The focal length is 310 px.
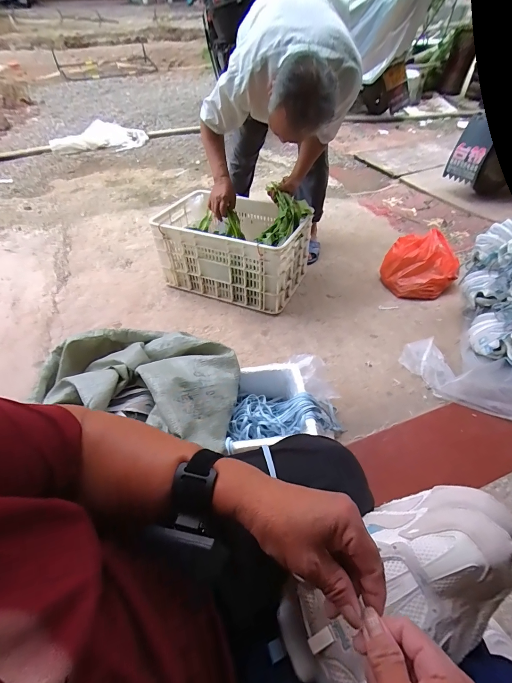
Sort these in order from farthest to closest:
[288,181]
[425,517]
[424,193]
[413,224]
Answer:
[424,193] → [413,224] → [288,181] → [425,517]

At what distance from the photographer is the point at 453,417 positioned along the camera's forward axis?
0.890 metres

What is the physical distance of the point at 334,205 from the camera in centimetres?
189.8

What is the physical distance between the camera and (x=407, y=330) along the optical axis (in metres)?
1.170

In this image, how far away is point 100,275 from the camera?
159.0cm

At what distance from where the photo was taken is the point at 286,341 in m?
1.185

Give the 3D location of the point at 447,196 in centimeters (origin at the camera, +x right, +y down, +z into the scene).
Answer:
(117.7, -89.0, 192.6)

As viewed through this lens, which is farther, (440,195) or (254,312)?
(440,195)

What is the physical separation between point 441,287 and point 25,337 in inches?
68.98

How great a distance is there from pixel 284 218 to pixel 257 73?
431mm

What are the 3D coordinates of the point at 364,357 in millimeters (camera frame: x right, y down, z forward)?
(383, 56, 1102)

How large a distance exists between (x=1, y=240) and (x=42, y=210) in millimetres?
488

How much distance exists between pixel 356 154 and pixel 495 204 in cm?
94.1

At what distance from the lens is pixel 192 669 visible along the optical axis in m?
0.245

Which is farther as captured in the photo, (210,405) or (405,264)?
(405,264)

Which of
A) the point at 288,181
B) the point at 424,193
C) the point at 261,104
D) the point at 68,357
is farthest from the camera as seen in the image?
the point at 424,193

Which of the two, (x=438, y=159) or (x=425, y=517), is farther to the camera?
(x=438, y=159)

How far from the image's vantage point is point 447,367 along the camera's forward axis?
1007mm

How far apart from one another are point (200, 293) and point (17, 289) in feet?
2.944

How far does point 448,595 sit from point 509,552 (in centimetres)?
6.7

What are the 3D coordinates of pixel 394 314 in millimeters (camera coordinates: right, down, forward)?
(553, -106, 1249)

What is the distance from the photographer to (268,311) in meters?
1.297

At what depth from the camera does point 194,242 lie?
4.015ft
